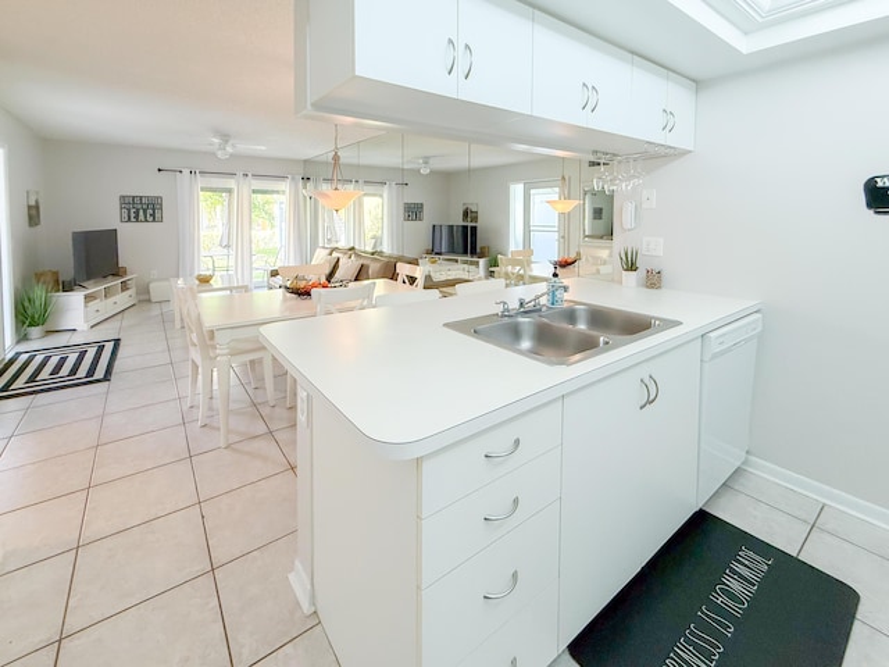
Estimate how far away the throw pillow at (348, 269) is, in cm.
595.7
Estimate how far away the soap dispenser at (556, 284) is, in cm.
209.8
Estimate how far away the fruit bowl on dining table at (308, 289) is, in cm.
343.0
